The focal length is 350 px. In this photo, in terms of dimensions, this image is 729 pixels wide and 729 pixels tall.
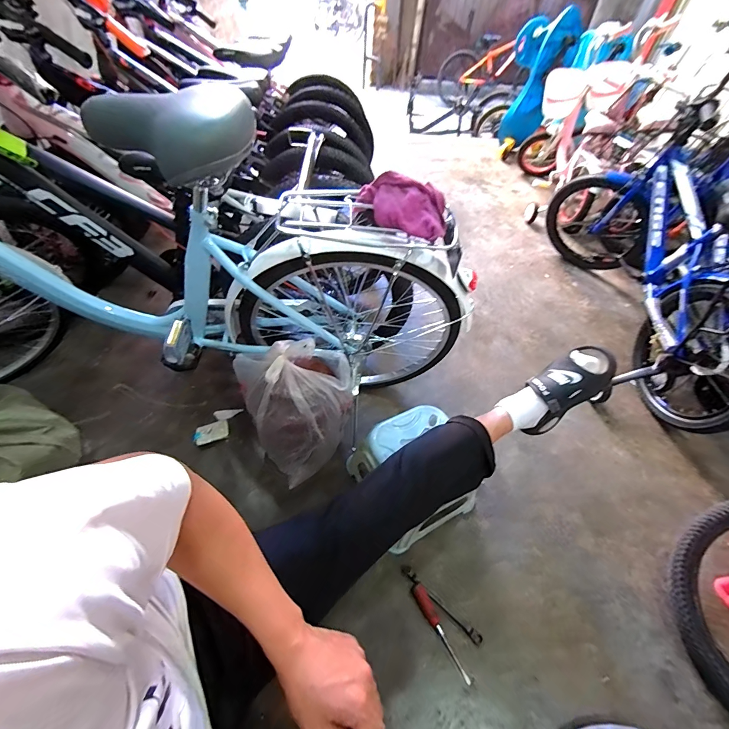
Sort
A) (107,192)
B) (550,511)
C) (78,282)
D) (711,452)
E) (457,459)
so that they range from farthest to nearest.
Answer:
1. (78,282)
2. (711,452)
3. (550,511)
4. (107,192)
5. (457,459)

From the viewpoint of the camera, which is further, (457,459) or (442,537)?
(442,537)

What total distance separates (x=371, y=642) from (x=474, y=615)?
240mm

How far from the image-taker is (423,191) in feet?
2.108

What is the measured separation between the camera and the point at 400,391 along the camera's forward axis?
1.144 m

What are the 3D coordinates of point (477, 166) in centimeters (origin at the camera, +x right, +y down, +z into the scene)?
(79.0, -138.4, 242.0)

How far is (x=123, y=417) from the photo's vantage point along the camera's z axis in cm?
104.9

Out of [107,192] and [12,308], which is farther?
[12,308]

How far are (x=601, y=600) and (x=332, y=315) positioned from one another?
3.186 feet

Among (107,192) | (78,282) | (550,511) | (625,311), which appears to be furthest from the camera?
(625,311)

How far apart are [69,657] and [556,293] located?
5.925 ft

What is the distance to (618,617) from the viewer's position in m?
0.816

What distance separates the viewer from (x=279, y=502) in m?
0.943

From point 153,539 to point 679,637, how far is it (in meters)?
1.126

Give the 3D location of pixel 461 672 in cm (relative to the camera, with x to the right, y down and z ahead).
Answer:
(20.2, 64.1, 72.1)

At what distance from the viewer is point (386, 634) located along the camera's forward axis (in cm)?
76.8

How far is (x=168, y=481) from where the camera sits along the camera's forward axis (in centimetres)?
23.3

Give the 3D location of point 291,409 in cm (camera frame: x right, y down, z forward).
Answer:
(-16.1, 10.0, 76.4)

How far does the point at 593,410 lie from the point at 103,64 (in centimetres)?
199.9

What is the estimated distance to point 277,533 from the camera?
1.835ft

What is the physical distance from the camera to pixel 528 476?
40.14 inches

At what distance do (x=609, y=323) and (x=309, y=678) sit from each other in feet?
5.236

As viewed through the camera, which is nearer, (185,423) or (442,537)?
(442,537)
